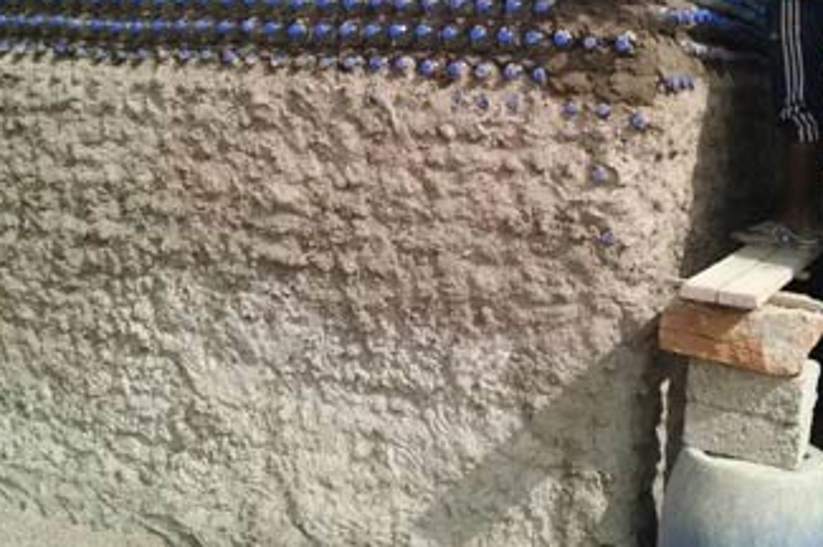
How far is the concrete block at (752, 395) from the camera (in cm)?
309.2
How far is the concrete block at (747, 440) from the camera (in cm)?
310.4
